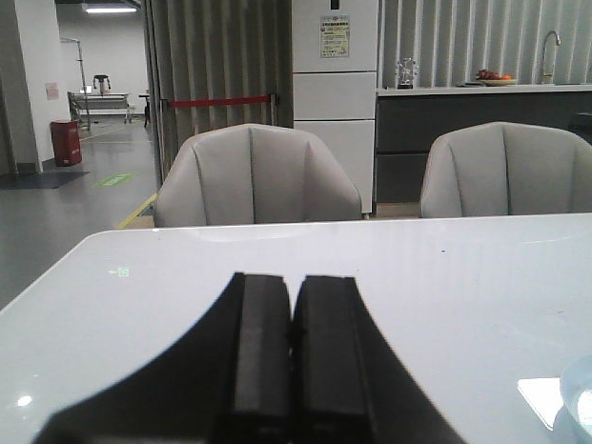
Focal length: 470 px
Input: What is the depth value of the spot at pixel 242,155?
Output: 46.7 in
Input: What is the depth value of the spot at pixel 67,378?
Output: 18.1 in
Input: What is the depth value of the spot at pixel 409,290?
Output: 24.9 in
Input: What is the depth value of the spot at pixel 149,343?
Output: 20.4 in
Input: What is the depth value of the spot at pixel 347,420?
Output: 2.8 in
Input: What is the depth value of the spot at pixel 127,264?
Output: 29.3 in
